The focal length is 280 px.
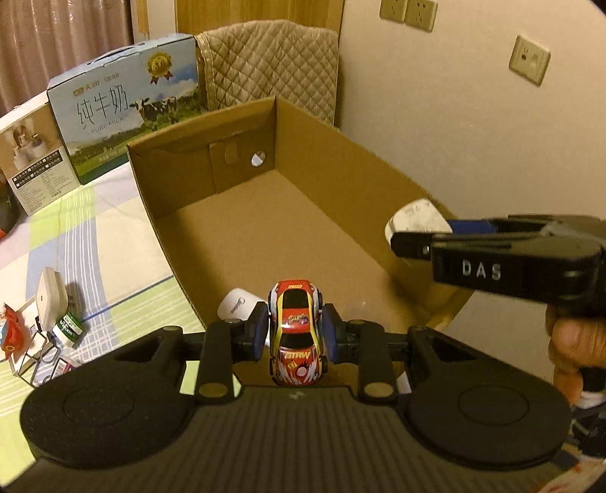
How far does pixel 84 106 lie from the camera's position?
322 millimetres

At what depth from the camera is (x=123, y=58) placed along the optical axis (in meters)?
0.319

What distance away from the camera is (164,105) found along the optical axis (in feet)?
1.424

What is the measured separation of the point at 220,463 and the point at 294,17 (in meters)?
0.844

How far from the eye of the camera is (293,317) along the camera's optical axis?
142mm

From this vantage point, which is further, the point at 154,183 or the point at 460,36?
the point at 460,36

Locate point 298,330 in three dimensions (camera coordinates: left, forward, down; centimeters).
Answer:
(-0.1, 13.7, 4.5)

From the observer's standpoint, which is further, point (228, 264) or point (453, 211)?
point (453, 211)

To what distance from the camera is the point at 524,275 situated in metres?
0.082

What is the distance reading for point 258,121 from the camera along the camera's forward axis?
1.175ft

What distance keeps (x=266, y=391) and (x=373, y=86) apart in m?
0.864

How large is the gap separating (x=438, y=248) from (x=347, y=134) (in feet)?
2.859

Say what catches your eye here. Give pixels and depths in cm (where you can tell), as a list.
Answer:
- white adapter (51,302)
- green bottle (68,328): 22.8 cm
- open cardboard box (333,152): 31.5 cm

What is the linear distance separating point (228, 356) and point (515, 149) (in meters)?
0.701

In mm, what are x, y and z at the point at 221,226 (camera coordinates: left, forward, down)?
(100, 364, -19)

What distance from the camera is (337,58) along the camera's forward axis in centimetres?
69.2

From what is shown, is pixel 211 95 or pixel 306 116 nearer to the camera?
pixel 306 116

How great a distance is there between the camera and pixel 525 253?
0.083m
